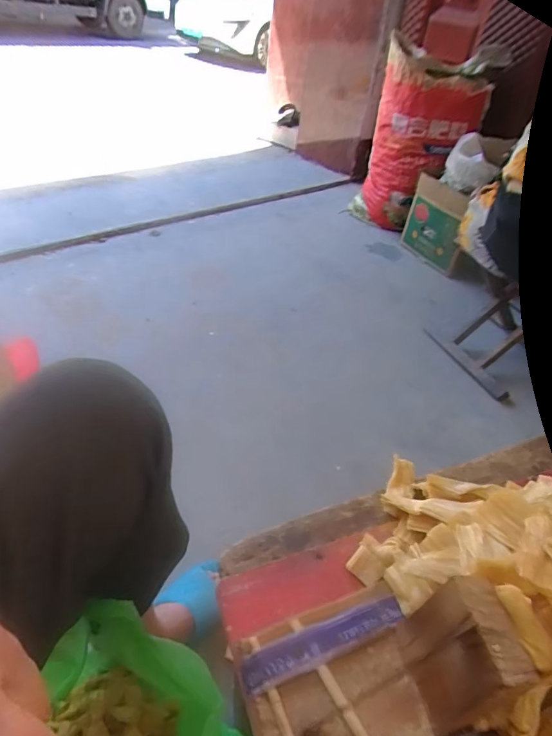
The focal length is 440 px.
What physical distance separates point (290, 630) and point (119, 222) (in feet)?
5.797

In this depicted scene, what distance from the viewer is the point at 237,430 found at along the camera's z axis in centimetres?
97.8

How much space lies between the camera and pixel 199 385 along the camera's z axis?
104.3 cm

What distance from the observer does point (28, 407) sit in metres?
0.319

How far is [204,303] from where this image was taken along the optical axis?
50.71 inches

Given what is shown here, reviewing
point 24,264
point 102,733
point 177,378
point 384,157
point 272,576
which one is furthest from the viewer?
point 384,157

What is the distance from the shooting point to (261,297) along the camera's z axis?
134.3 centimetres

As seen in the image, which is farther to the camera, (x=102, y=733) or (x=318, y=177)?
(x=318, y=177)

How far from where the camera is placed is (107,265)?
1411 millimetres

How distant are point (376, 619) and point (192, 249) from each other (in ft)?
4.658

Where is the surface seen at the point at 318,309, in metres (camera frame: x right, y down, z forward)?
(0.128, -0.174, 1.322)

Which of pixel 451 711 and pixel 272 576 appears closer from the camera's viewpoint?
pixel 451 711

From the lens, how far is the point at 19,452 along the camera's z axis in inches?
11.84

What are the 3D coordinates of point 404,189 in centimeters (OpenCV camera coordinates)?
(48.7, -67.3, 167.3)

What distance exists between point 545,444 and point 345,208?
1704mm

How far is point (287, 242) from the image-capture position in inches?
64.22

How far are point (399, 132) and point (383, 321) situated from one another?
0.765 meters

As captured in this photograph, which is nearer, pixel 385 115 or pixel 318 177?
pixel 385 115

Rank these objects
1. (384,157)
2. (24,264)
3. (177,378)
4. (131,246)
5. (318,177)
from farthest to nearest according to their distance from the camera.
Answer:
1. (318,177)
2. (384,157)
3. (131,246)
4. (24,264)
5. (177,378)

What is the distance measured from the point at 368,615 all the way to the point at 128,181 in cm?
201.4

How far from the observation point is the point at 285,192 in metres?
2.007

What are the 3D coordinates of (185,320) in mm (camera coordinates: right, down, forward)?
(-250, -131, 1224)

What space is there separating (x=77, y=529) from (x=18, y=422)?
0.092m
